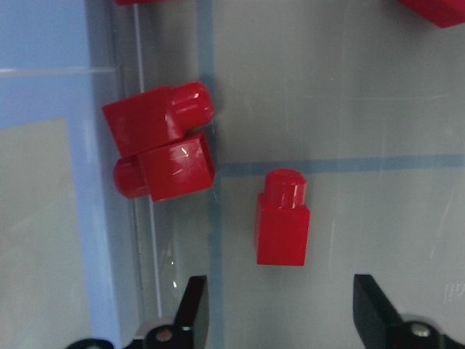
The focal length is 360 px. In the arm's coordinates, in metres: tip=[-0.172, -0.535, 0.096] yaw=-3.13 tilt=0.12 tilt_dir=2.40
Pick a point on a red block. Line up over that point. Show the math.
Red block: pixel (283, 214)
Going straight down, the gripper lands at: (263, 236)
Gap right in the picture ≈ 0.013 m
Gap up in the picture ≈ 0.014 m
Picture right, in the arm's axes = (cos(yaw), sin(yaw)) = (cos(-3.13), sin(-3.13)) = (-1.000, -0.012)
Picture up, in the arm's axes = (-sin(yaw), cos(yaw)) = (0.012, -1.000)
Move = gap right * picture right + gap up * picture up = 0.013 * (-1.000, -0.012) + 0.014 * (0.012, -1.000) = (-0.013, -0.014) m
Target = tip + move = (-0.172, -0.535) + (-0.013, -0.014) = (-0.185, -0.549) m
Length of the move = sqrt((-0.013)^2 + (-0.014)^2) = 0.019 m
Lined up before the move (within 0.02 m)? 0.019 < 0.02, so yes
